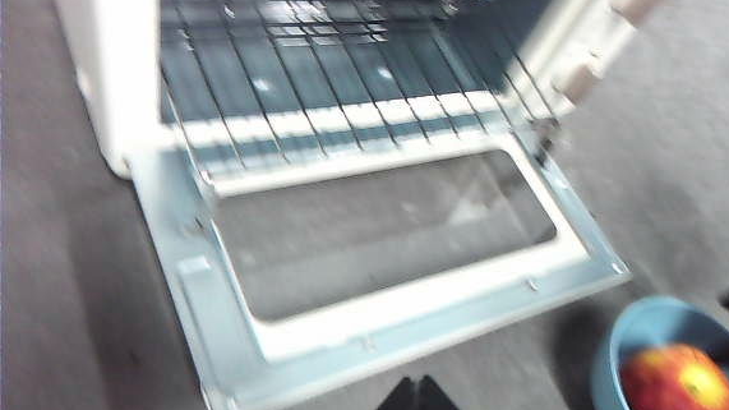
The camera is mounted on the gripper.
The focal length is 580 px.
Aligning with the cream Toshiba oven near (327,118). Lateral correction? Vertical correction? 6.0 centimetres to the left, 2.1 centimetres up.
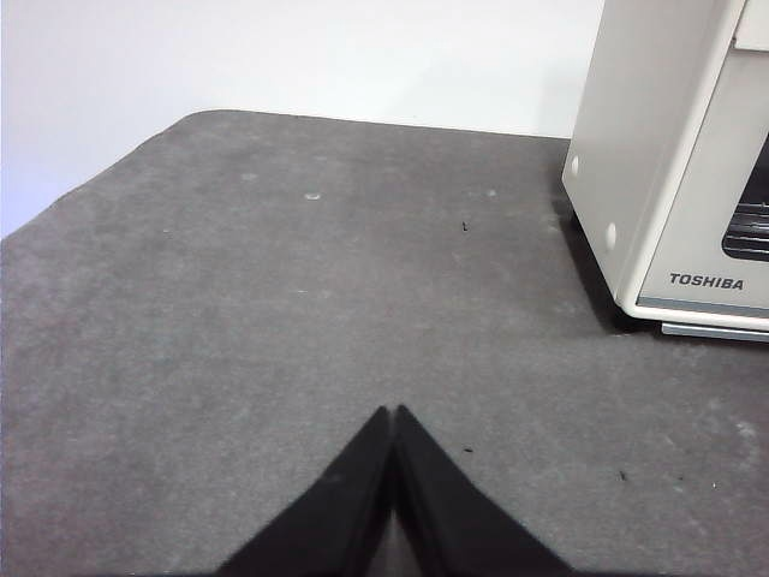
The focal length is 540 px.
Aligning with the cream Toshiba oven near (666,171). Lateral correction? Vertical correction? 13.9 centimetres to the right, 2.9 centimetres up.
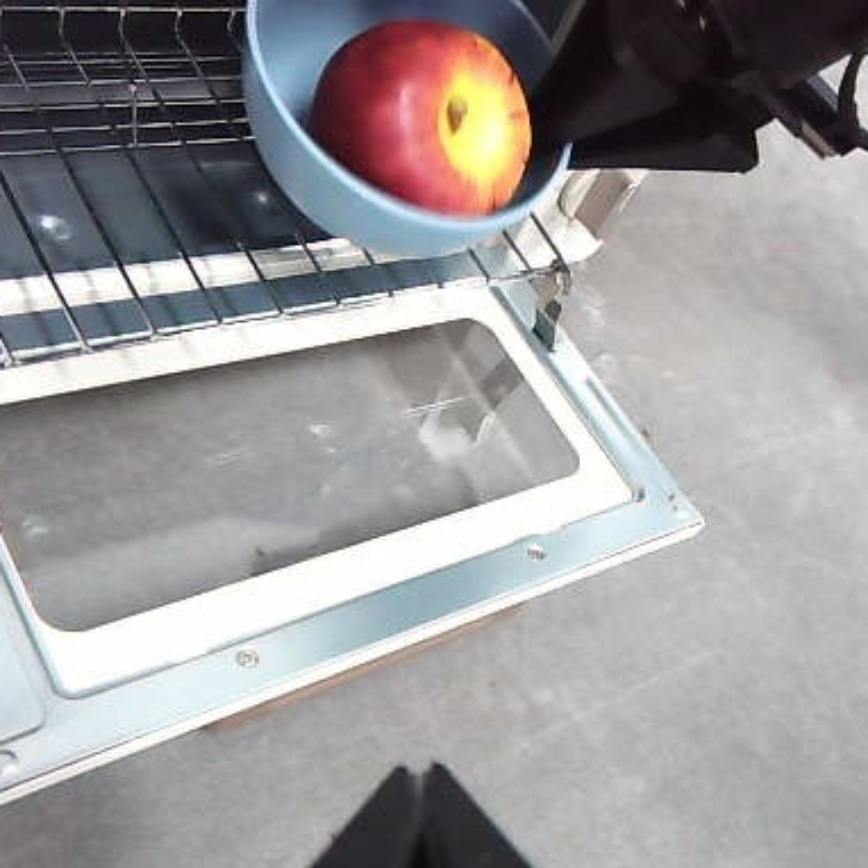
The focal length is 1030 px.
Aligning with the blue bowl near (296,32). Lateral correction? Vertical correction? 4.6 centimetres to the left, 11.3 centimetres up.
